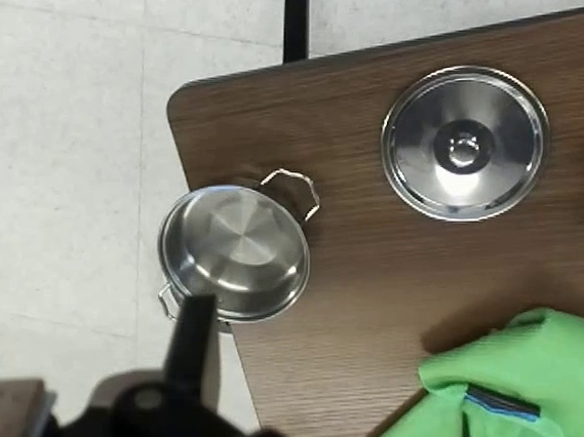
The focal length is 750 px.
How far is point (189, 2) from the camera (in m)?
1.16
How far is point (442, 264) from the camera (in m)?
0.49
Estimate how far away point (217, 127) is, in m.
0.48
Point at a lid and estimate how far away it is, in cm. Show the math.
Location: (465, 130)
Edges: (381, 144), (548, 144)
Size in the image = 548 - 381 = 167 px
Actual size ≈ 9.8 cm
Depth = focal length · actual size / size in the image = 750 · 9.8 / 167 = 44.0 cm
